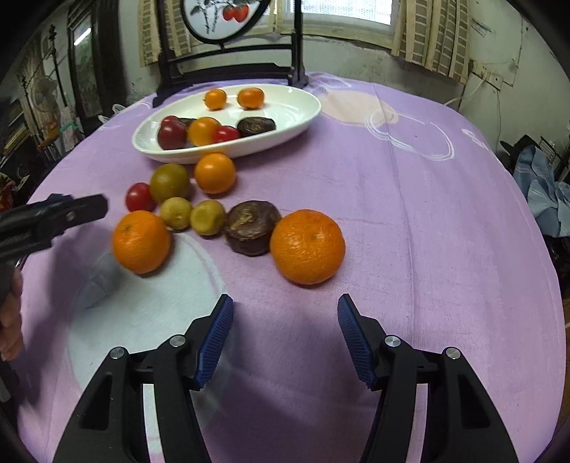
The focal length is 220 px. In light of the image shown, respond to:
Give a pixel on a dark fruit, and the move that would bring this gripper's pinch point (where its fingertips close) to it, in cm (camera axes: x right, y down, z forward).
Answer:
(251,228), offset (-2.3, -4.6, 0.9)

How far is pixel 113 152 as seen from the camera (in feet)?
0.840

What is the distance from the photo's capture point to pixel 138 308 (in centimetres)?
12.2

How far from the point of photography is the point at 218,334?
91mm

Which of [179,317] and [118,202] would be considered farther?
[118,202]

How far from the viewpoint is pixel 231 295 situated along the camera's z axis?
0.427ft

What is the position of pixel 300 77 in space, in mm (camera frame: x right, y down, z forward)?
(30, -343, 359)

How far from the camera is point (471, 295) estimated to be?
11.9cm

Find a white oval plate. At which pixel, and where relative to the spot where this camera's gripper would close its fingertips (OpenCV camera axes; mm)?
(302, 103), offset (23, -238, 142)

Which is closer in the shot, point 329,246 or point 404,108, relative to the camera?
point 329,246

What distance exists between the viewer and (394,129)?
0.255m

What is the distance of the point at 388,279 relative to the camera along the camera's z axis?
0.441ft

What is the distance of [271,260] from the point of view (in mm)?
145

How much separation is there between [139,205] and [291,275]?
5.66 inches

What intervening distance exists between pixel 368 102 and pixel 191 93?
0.411 metres

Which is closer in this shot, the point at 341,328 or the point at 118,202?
the point at 341,328

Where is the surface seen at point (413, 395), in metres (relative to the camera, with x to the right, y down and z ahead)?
(0.039, 0.047, 0.047)

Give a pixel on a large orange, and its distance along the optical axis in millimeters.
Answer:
(306, 246), 116 millimeters

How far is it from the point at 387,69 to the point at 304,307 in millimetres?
1075

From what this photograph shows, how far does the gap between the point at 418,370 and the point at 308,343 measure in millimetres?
65
